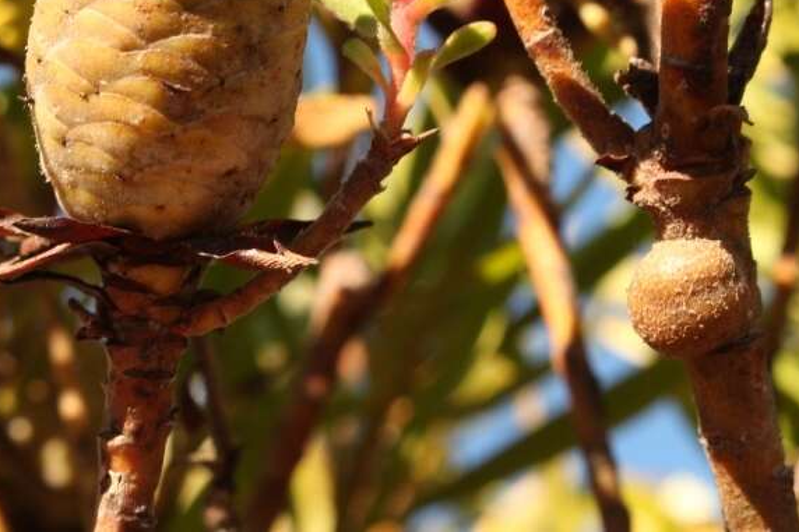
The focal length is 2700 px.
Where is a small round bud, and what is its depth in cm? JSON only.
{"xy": [692, 298], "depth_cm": 26.7}
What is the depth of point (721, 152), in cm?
27.0
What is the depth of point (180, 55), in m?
0.253
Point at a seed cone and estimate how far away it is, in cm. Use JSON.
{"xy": [169, 23], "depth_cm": 25.3}
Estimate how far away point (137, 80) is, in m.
0.254
